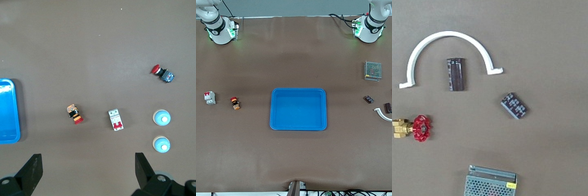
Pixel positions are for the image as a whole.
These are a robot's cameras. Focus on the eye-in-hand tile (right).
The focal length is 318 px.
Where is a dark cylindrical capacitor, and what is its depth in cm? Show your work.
Pixel: (457, 73)
Endpoints: (455, 58), (457, 91)
Size in the image = sqrt((457 - 455)^2 + (91 - 58)^2) = 33 px
Physical size ≈ 6.1 cm
Depth = focal length * physical size / size in the image = 318 * 6.1 / 33 = 58.8 cm
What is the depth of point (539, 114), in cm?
62.0
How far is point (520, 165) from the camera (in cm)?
64.2
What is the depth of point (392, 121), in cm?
64.8
